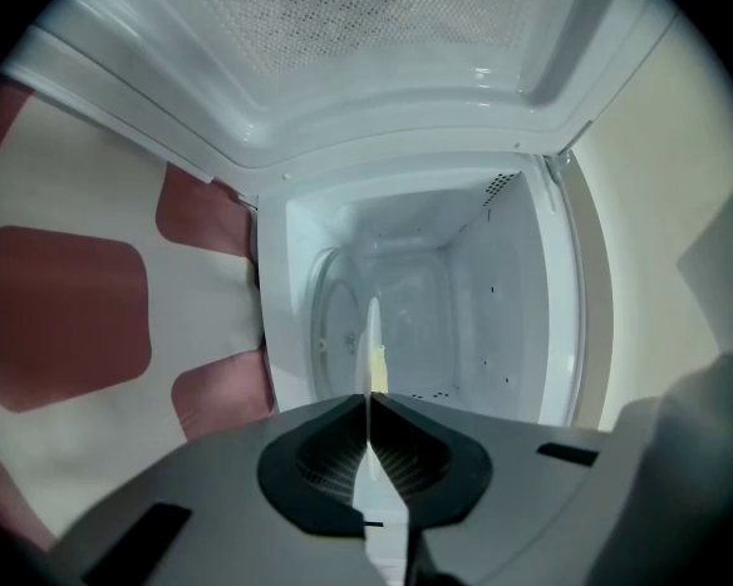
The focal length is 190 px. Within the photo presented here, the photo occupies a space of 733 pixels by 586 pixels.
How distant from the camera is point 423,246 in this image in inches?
13.11

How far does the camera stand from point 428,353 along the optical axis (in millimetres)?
353

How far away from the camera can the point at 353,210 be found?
18.8 centimetres

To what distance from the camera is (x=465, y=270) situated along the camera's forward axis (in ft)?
0.892

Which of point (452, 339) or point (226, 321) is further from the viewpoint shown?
point (452, 339)

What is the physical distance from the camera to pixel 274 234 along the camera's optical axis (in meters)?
0.130

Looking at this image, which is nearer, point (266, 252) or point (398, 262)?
point (266, 252)

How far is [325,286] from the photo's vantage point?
186mm

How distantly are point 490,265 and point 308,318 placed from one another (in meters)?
0.195

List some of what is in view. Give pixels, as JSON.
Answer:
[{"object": "plate", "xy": [372, 339]}]

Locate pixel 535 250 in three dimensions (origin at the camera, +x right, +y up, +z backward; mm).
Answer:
(123, 32, -111)

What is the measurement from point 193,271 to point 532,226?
23.0cm

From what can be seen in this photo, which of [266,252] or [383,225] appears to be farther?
[383,225]

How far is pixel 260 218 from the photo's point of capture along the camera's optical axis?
0.424ft

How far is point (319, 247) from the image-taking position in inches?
7.06

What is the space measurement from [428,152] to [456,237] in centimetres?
20.0

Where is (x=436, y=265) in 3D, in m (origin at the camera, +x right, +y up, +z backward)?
(0.135, 0.054, -0.354)

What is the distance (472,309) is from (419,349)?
137mm
